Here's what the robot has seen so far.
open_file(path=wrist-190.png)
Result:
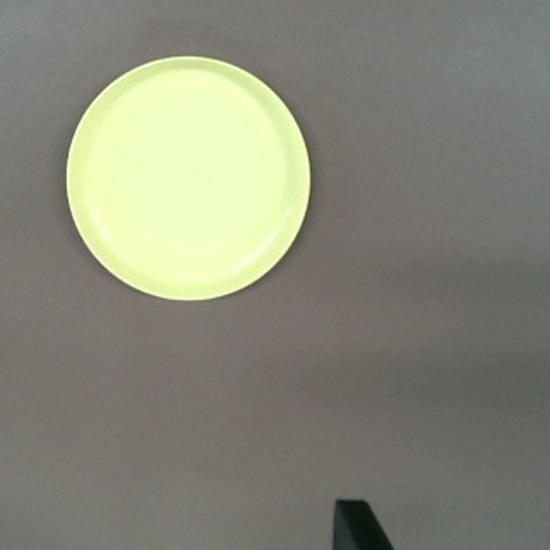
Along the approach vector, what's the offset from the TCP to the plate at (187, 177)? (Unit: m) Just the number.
0.368
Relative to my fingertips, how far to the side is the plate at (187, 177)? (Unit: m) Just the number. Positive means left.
-0.013
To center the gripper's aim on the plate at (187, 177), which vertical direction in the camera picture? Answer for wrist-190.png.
up
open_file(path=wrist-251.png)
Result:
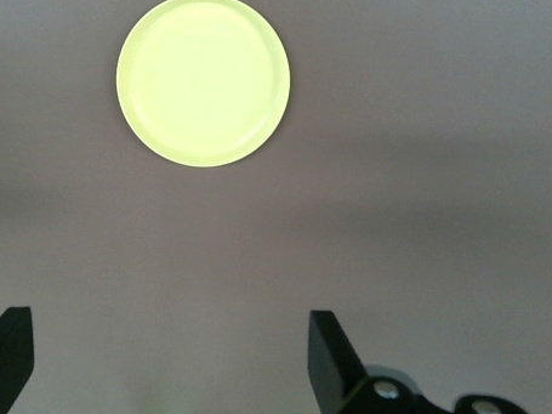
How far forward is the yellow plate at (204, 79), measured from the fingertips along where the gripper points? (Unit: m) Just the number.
0.365
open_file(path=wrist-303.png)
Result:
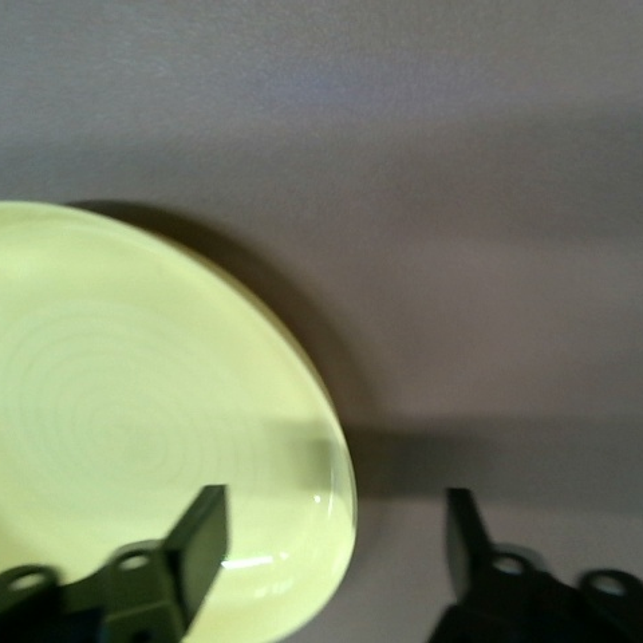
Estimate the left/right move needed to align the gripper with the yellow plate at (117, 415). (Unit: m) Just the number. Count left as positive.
0.083
